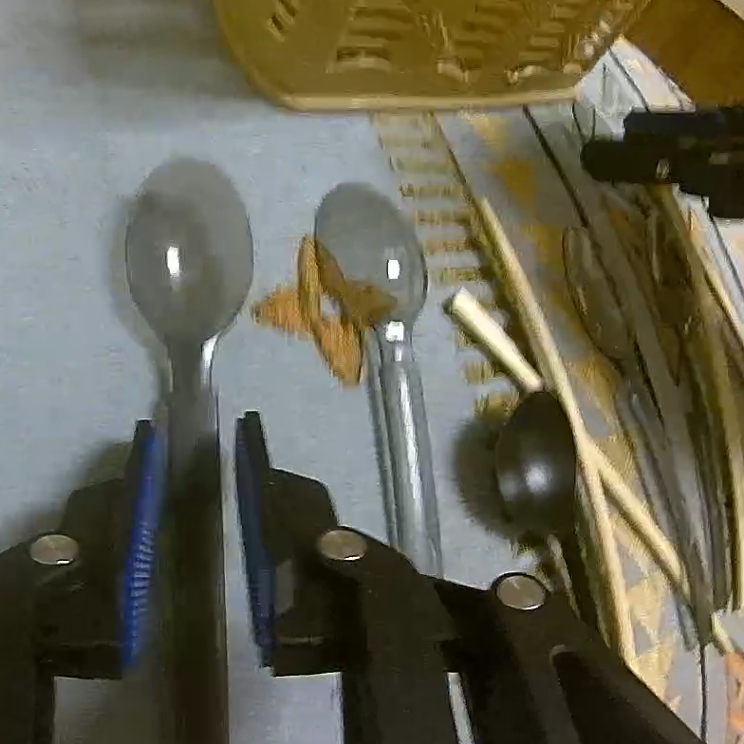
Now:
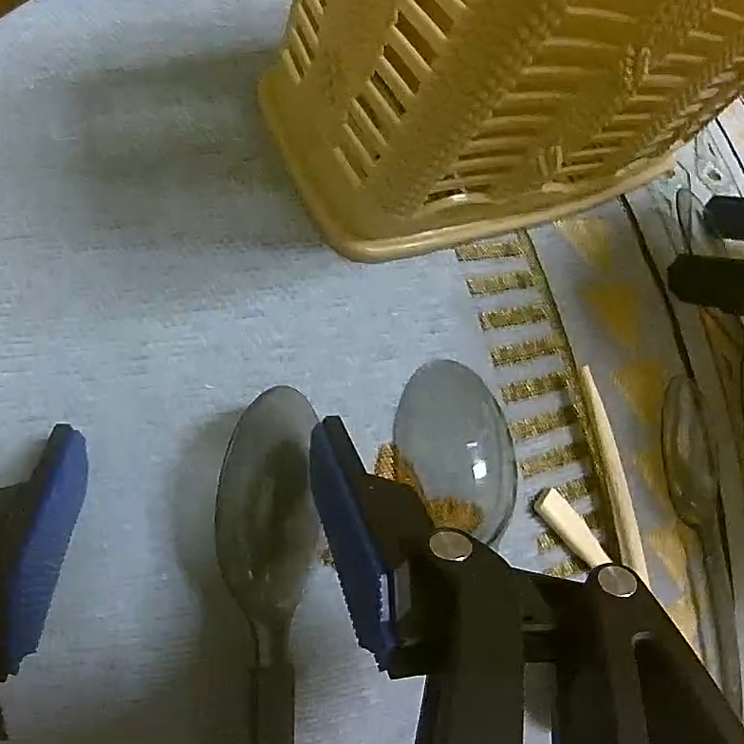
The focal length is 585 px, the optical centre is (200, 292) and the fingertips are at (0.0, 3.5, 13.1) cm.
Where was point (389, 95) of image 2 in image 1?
out of view
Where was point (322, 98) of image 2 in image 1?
out of view
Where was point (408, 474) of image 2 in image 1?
[327, 259]
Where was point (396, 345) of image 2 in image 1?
[317, 169]
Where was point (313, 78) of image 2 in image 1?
out of view
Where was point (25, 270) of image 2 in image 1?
[22, 99]
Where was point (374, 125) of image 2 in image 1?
out of view
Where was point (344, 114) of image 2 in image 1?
out of view
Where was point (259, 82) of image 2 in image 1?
out of view
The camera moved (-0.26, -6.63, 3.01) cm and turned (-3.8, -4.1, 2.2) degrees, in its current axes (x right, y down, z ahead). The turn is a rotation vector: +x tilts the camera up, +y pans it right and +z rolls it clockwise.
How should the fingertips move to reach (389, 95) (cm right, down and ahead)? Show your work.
In image 1: out of view, so can't triangulate
Depth ≈ 11.2 cm
Right of the camera ≈ 3.9 cm
Down from the camera ≈ -4.1 cm
From the fingertips = (right, down, depth) - fingertips = (3.9, -4.1, 11.2) - (0.0, 3.5, 13.1) = (3.9, -7.6, -1.9) cm
Between the fingers? no
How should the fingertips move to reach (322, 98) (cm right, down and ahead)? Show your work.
In image 1: out of view, so can't triangulate
Depth ≈ 13.6 cm
Right of the camera ≈ 3.0 cm
Down from the camera ≈ -4.8 cm
From the fingertips = (right, down, depth) - fingertips = (3.0, -4.8, 13.6) - (0.0, 3.5, 13.1) = (3.0, -8.3, 0.5) cm
Between the fingers? no
